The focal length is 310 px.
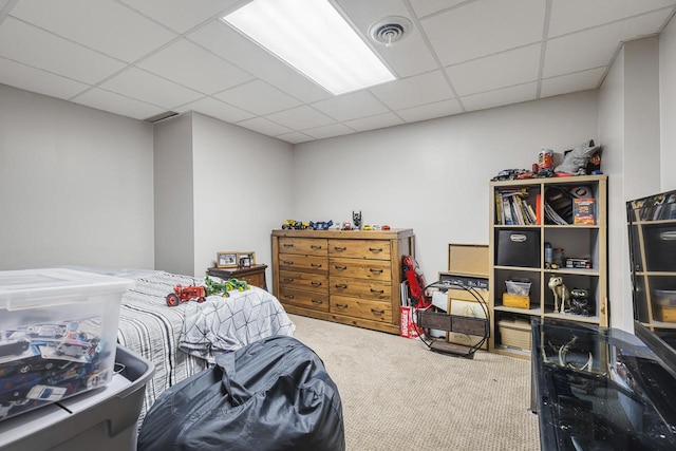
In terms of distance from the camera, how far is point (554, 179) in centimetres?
261

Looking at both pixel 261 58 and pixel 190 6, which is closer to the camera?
pixel 190 6

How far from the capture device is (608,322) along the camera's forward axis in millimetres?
2395

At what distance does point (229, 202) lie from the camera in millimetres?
3654

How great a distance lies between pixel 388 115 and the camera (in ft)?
11.2

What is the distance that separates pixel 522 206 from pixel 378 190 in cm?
165

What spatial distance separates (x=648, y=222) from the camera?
1.28 meters

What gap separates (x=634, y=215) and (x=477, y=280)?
1969 mm

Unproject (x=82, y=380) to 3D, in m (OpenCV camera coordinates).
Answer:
(-0.53, 0.32, 0.64)

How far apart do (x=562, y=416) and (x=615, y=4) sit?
208 cm

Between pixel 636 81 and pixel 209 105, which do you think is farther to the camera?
pixel 209 105

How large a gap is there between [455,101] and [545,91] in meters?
0.77

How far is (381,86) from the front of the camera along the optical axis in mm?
2656

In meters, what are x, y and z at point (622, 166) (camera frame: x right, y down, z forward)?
(1.88, -0.39, 2.04)

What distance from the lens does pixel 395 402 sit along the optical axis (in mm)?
2064

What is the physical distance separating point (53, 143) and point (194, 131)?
1.22m

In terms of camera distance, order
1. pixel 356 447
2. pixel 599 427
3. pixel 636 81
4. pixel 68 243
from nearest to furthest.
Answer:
pixel 599 427
pixel 356 447
pixel 636 81
pixel 68 243

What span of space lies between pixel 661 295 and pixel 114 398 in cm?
179

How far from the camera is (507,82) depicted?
262 cm

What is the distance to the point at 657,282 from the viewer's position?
1.21m

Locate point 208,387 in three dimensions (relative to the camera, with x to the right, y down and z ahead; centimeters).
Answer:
(-50, 62, 119)

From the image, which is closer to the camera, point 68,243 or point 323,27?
point 323,27

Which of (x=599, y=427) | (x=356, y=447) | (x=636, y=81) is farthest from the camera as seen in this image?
(x=636, y=81)
